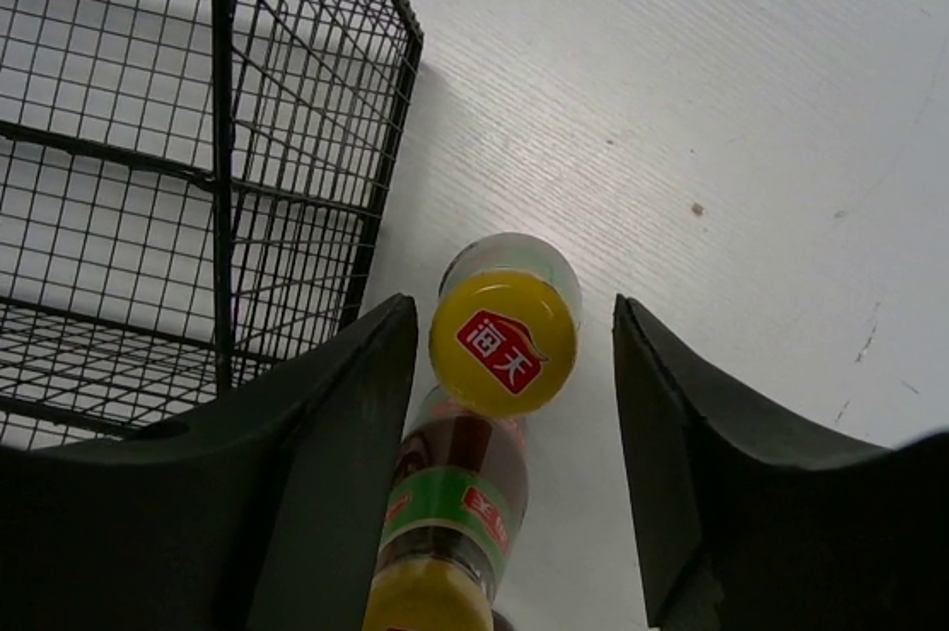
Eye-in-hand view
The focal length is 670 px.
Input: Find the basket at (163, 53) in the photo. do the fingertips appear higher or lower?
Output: Lower
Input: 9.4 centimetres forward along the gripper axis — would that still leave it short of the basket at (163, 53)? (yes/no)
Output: Yes
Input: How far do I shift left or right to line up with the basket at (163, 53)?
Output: 18.2 centimetres left
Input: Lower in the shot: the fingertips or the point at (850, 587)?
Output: The point at (850, 587)
